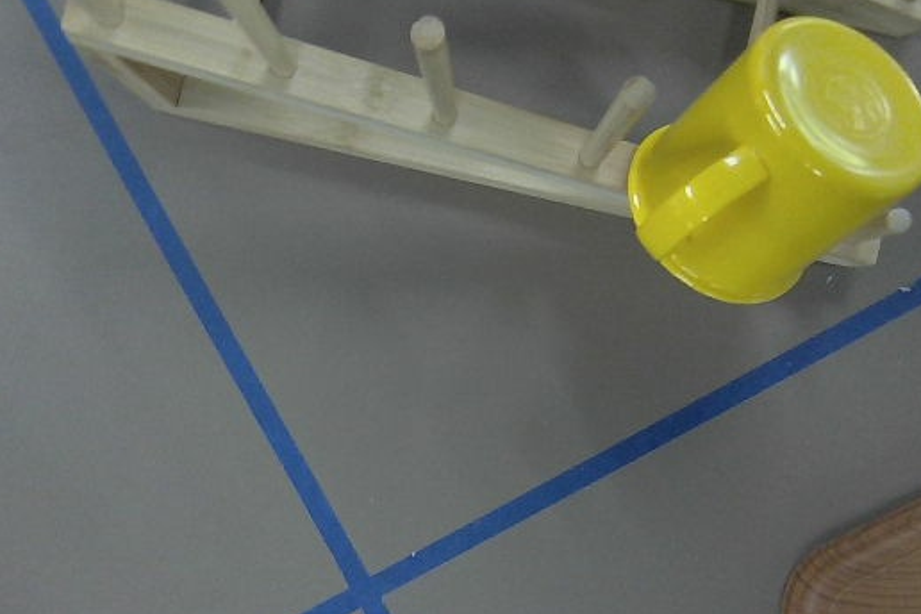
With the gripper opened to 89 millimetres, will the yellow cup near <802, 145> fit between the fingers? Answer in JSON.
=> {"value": true}
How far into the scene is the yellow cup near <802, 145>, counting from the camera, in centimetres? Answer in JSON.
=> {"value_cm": 23.4}
